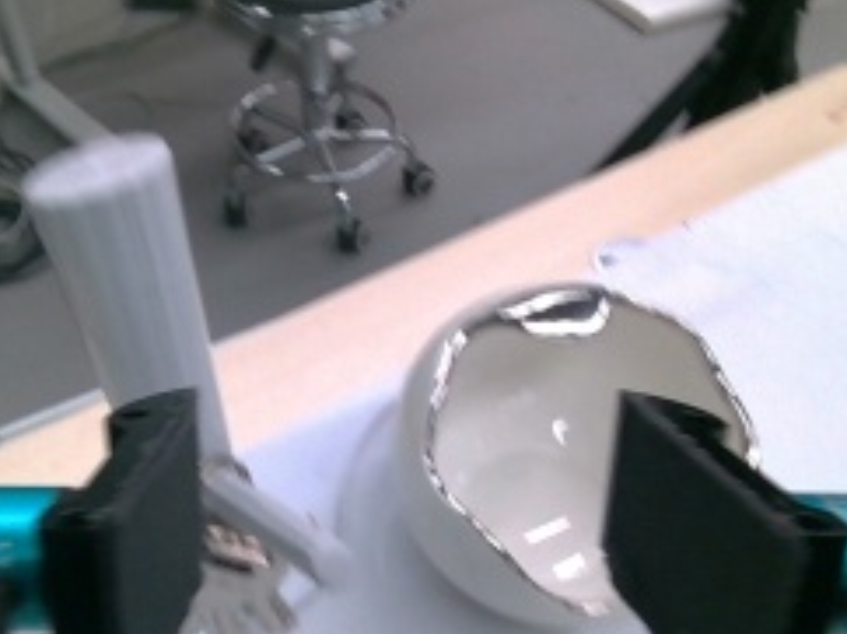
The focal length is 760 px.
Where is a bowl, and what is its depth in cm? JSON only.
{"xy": [526, 366], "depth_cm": 32.4}
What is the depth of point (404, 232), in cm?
148.1
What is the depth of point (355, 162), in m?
1.550
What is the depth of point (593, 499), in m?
0.344
